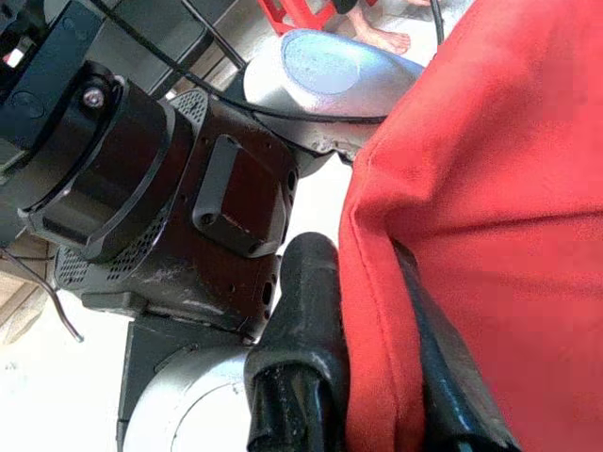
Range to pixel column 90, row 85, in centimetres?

Maybe 13.2 centimetres.

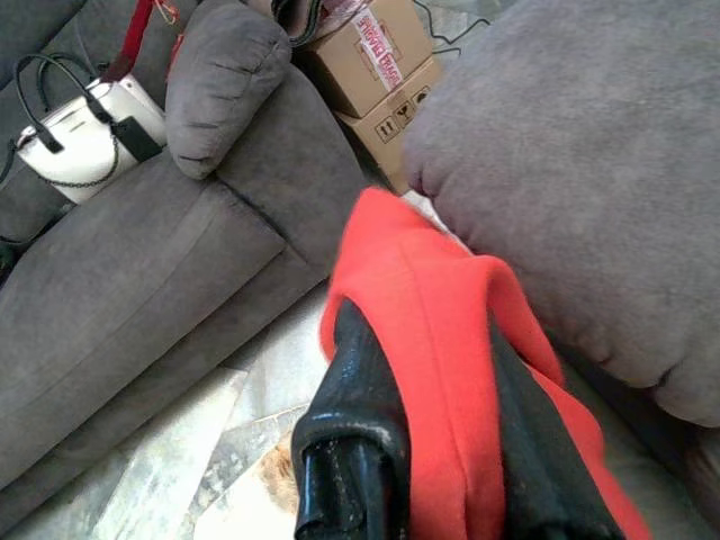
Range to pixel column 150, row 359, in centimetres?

Maybe 91.3 centimetres.

